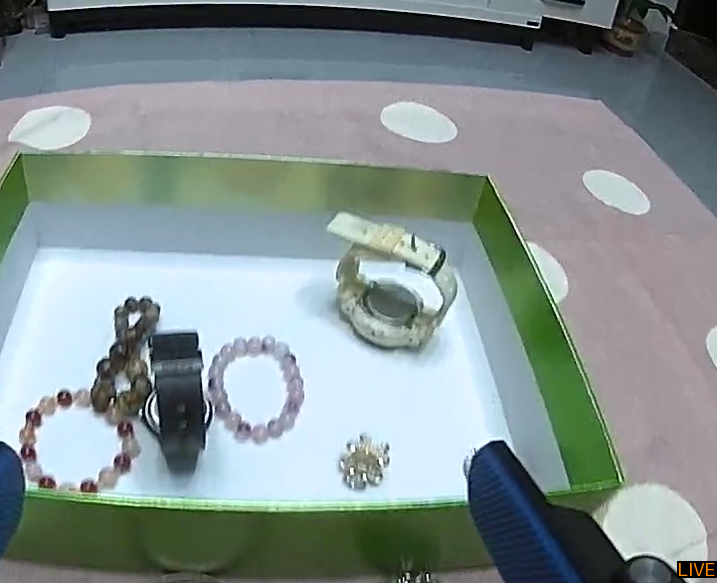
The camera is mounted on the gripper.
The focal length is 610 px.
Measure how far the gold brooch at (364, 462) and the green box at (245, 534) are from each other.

9.1 cm

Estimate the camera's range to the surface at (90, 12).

159.2 cm

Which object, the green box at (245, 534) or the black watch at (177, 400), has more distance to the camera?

the black watch

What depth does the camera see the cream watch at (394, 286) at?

35.2 cm

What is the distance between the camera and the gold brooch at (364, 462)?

27.4 cm

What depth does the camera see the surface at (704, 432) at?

33.7 cm

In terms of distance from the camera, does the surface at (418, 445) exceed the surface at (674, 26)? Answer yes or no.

no

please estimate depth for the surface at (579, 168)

54.5 cm

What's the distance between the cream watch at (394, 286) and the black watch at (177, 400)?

16.3 cm

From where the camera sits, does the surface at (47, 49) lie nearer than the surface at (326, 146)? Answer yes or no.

no

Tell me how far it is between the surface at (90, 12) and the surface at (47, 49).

18.2 cm

